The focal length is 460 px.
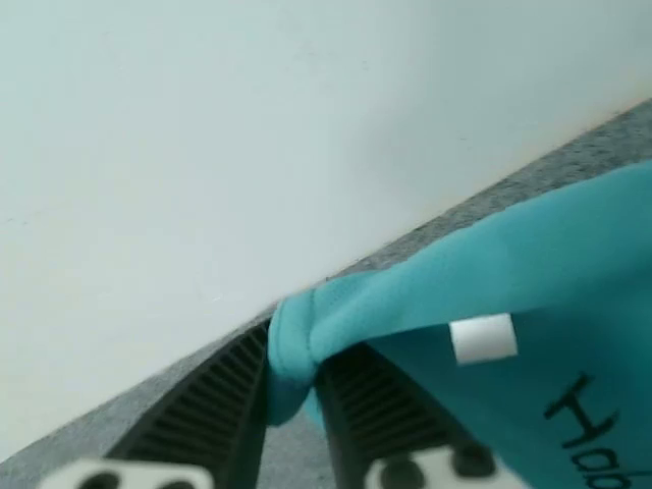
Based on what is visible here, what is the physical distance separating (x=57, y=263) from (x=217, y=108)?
18.2 centimetres

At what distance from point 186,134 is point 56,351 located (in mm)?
243

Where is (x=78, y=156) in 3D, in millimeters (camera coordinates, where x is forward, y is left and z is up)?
(315, 167, 61)

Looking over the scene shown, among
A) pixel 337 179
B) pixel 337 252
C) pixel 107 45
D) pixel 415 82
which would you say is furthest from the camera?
pixel 337 252

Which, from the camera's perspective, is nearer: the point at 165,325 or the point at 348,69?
the point at 348,69

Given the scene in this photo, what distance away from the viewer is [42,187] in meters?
0.325

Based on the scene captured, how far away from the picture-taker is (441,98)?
1.036ft

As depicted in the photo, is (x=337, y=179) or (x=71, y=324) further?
(x=71, y=324)

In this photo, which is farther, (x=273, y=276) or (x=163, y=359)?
(x=163, y=359)

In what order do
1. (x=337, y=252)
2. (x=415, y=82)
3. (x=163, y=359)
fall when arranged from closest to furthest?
(x=415, y=82) < (x=337, y=252) < (x=163, y=359)

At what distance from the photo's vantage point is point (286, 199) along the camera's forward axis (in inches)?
13.77

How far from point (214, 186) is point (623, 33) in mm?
292

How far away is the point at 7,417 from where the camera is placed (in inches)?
18.22

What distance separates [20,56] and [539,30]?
0.323 m

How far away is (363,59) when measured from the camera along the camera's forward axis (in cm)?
29.8

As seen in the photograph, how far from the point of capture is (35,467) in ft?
1.506

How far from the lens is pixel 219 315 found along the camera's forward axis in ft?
1.342

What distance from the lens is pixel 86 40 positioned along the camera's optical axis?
276 millimetres

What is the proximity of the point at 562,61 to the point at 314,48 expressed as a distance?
16.5cm

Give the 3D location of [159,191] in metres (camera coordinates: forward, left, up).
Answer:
(0.335, 0.120, 0.039)

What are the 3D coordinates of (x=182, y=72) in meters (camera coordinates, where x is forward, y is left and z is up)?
(0.292, 0.089, 0.109)

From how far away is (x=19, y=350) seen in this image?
408 mm

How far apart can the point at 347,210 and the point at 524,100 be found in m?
0.146
